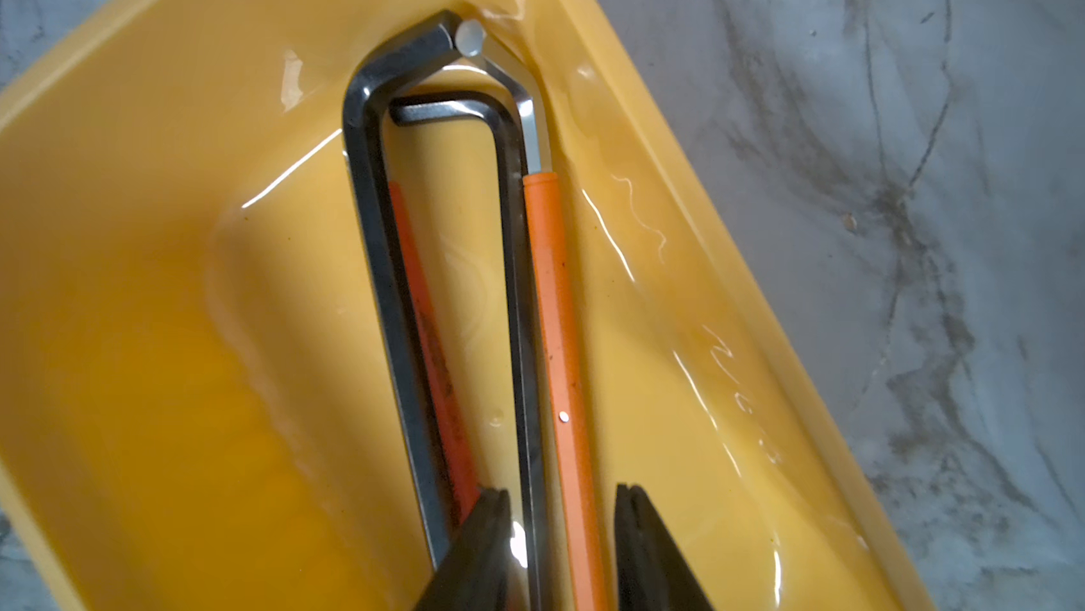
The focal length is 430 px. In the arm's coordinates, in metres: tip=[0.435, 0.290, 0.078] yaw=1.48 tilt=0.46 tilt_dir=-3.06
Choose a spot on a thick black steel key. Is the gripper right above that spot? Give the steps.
Thick black steel key: at (385, 282)
Where the gripper would land: (578, 433)
Offset right in the image ≈ -0.057 m
Offset up in the image ≈ 0.045 m
Image right, in the arm's axes = (cos(yaw), sin(yaw)) = (cos(1.48), sin(1.48)) = (0.091, 0.996)
Image up, in the arm's axes = (-sin(yaw), cos(yaw)) = (-0.996, 0.091)
Move = offset right × image right + offset up × image up = -0.057 × (0.091, 0.996) + 0.045 × (-0.996, 0.091) = (-0.050, -0.053) m
New position = tip + move = (0.435, 0.290) + (-0.050, -0.053) = (0.385, 0.237) m
Length of the move = √((-0.050)² + (-0.053)²) = 0.073 m
Lined up (within 0.02 m)? 0.073 ≥ 0.02, so no
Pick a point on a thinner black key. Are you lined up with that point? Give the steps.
Thinner black key: at (515, 255)
Where the gripper would land: (578, 433)
Offset right in the image ≈ -0.020 m
Offset up in the image ≈ 0.053 m
Image right, in the arm's axes = (cos(yaw), sin(yaw)) = (cos(1.48), sin(1.48)) = (0.091, 0.996)
Image up, in the arm's axes = (-sin(yaw), cos(yaw)) = (-0.996, 0.091)
Move = offset right × image right + offset up × image up = -0.020 × (0.091, 0.996) + 0.053 × (-0.996, 0.091) = (-0.055, -0.015) m
New position = tip + move = (0.435, 0.290) + (-0.055, -0.015) = (0.380, 0.275) m
Length of the move = √((-0.055)² + (-0.015)²) = 0.057 m
Lined up (within 0.02 m)? 0.057 ≥ 0.02, so no
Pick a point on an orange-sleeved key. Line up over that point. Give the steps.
Orange-sleeved key: at (565, 348)
Where the gripper would land: (578, 433)
Offset right in the image ≈ -0.004 m
Offset up in the image ≈ 0.026 m
Image right, in the arm's axes = (cos(yaw), sin(yaw)) = (cos(1.48), sin(1.48)) = (0.091, 0.996)
Image up, in the arm's axes = (-sin(yaw), cos(yaw)) = (-0.996, 0.091)
Move = offset right × image right + offset up × image up = -0.004 × (0.091, 0.996) + 0.026 × (-0.996, 0.091) = (-0.026, -0.002) m
New position = tip + move = (0.435, 0.290) + (-0.026, -0.002) = (0.409, 0.288) m
Length of the move = √((-0.026)² + (-0.002)²) = 0.026 m
Lined up to begin with (within 0.02 m)? 0.026 ≥ 0.02, so no
